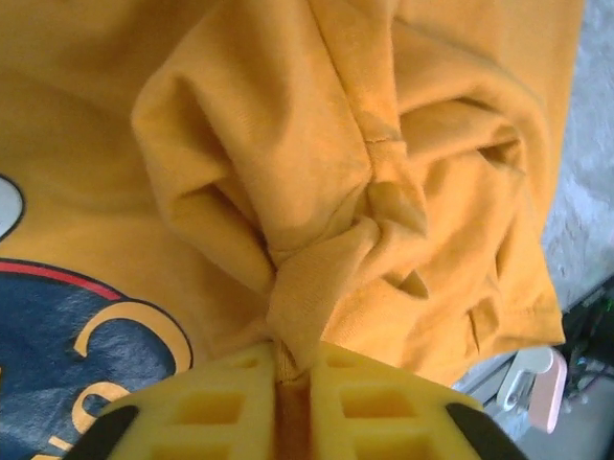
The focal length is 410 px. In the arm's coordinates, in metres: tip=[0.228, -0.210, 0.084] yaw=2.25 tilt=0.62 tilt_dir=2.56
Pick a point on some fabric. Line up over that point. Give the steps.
Fabric: pixel (210, 157)
Spot straight below the gripper: (199, 280)
Gap right in the image ≈ -0.005 m (measured in the arm's xy plane; from this camera angle, the point appears right of the landing spot)
Gap up in the image ≈ 0.044 m
Image right, in the arm's axes = (cos(yaw), sin(yaw)) = (cos(2.25), sin(2.25)) = (-0.628, 0.778)
Image up, in the arm's axes = (-sin(yaw), cos(yaw)) = (-0.778, -0.628)
Move = gap right * image right + gap up * image up = -0.005 * (-0.628, 0.778) + 0.044 * (-0.778, -0.628) = (-0.031, -0.032) m
New position = tip + move = (0.228, -0.210) + (-0.031, -0.032) = (0.197, -0.242) m
Distance to move = sqrt((-0.031)^2 + (-0.032)^2) = 0.045 m
Lined up to begin with (within 0.02 m)? 0.045 >= 0.02, so no
